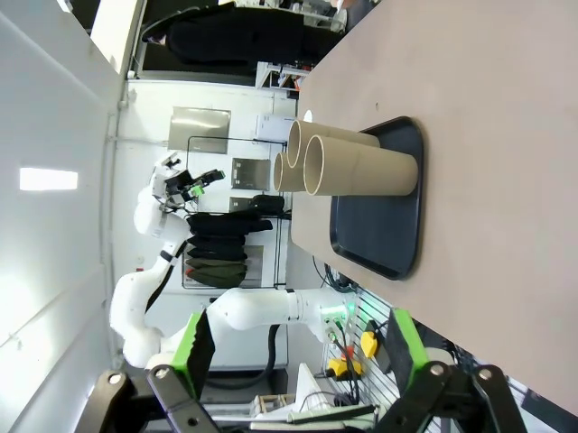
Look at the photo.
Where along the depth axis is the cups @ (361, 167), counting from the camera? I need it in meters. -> ~0.43 meters.
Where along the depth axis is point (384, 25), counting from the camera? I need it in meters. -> ~0.55 meters.
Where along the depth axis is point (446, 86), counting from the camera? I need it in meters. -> ~0.40 meters.
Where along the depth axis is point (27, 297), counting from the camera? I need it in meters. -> ~1.85 meters.
